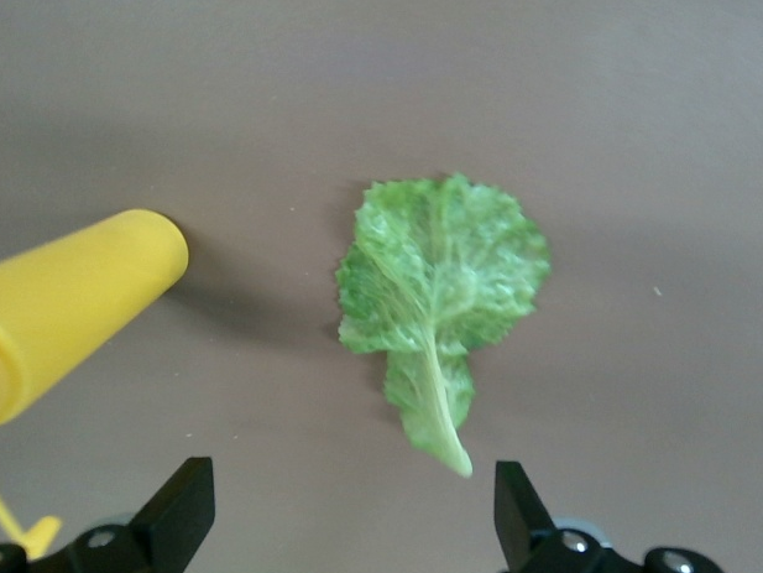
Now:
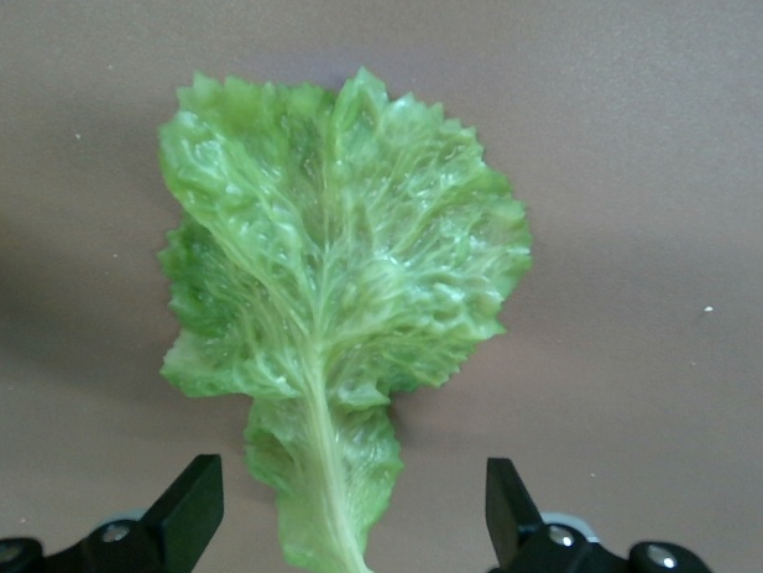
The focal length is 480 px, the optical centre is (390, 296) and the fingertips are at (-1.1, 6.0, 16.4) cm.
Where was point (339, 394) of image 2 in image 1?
[441, 348]
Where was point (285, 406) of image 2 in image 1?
[410, 356]
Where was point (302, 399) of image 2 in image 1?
[422, 352]
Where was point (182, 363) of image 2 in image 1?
[348, 334]
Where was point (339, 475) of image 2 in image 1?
[444, 395]
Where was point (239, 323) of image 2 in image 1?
[378, 310]
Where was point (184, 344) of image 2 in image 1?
[346, 323]
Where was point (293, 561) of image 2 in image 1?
[417, 444]
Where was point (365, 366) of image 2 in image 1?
[453, 333]
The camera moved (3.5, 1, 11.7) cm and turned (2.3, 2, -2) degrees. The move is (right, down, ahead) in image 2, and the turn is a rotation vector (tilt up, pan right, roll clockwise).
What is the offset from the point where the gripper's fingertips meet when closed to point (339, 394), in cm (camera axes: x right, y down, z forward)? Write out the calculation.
Same point in image 1: (441, 348)
Lens distortion: small
Corrected for the turn = (441, 348) rotated by (-2.3, -2, 2) degrees = (422, 369)
Parallax in x = 422 - 339 = 83 px
Pixels from centre = 422 - 390 = 32 px
Depth = (focal length * move right - pixels from centre * move ahead) / parallax = (480 * 3.5 - 32 * 11.7) / 83 = (1680 - 374.4) / 83 = 1305.6 / 83 = 15.7 cm
Right of the camera = (x - centre x) * depth / focal length = (339 - 390) * 15.7 / 480 = -1.7 cm
Down from the camera = (y - centre y) * depth / focal length = (394 - 296) * 15.7 / 480 = 3.2 cm
From the fingertips = (right, down, depth) - fingertips = (-1.7, 3.2, 15.7) - (-1.1, 6.0, 16.4) = (-0.6, -2.8, -0.7) cm
Would closing now pinch that exact spot? no
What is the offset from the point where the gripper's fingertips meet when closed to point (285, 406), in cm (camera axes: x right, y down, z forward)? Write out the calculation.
Same point in image 1: (410, 356)
Lens distortion: small
Corrected for the turn = (410, 356) rotated by (-2.3, -2, 2) degrees = (391, 376)
Parallax in x = 391 - 285 = 106 px
Pixels from centre = 391 - 390 = 1 px
Depth = (focal length * move right - pixels from centre * move ahead) / parallax = (480 * 3.5 - 1 * 11.7) / 106 = (1680 - 11.7) / 106 = 1668.3 / 106 = 15.7 cm
Right of the camera = (x - centre x) * depth / focal length = (285 - 390) * 15.7 / 480 = -3.4 cm
Down from the camera = (y - centre y) * depth / focal length = (406 - 296) * 15.7 / 480 = 3.6 cm
From the fingertips = (right, down, depth) - fingertips = (-3.4, 3.6, 15.7) - (-1.1, 6.0, 16.4) = (-2.3, -2.4, -0.7) cm
Would closing now pinch that exact spot? no
